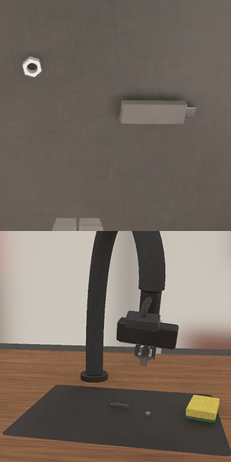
- Looking at this photo, what's the depth of the nut at pixel (32, 72)?
- 23.4 cm
- i need the depth for the point at (174, 112)
- 26.0 cm
- Taking 20 cm as the threshold, is the point at (222, 134) beyond it from the camera? (yes/no)
- yes
- Say the depth of the point at (107, 48).
- 23.9 cm
- How far back from the lens is the plug at pixel (155, 111)?
- 25.7 cm
